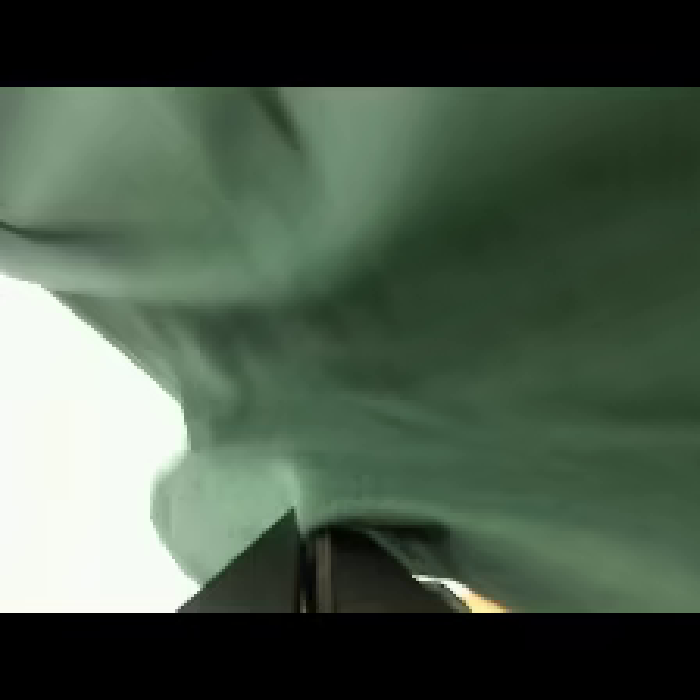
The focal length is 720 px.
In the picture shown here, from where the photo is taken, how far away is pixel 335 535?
172 mm

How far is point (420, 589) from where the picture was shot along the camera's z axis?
13.9 cm

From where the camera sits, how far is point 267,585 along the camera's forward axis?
0.141 meters

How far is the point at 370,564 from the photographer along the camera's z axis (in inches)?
5.99

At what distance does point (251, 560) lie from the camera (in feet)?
0.505
